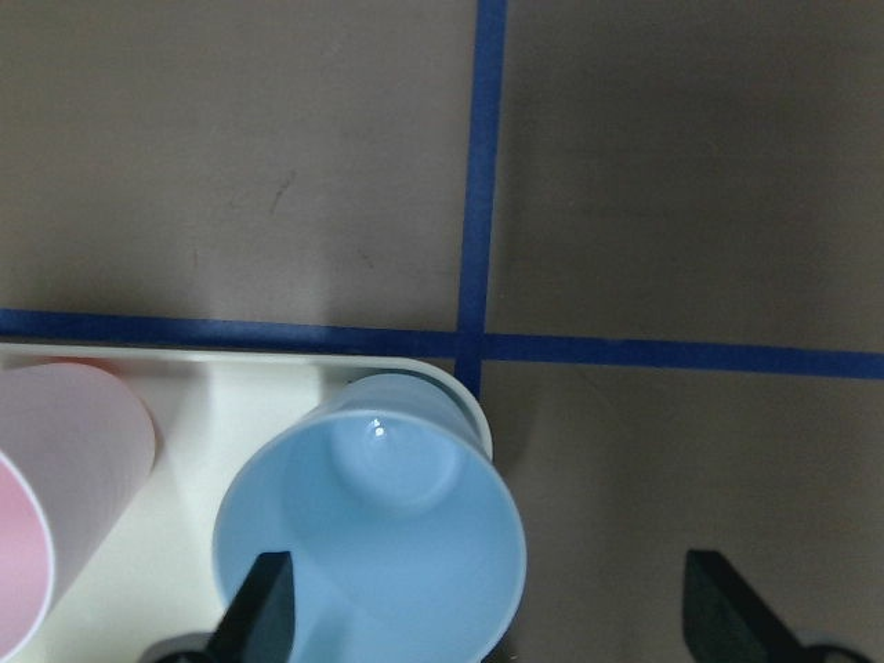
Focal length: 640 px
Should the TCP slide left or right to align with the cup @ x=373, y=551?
left
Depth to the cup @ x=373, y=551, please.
219 mm
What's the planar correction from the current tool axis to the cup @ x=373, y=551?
37 mm left, then 23 mm down
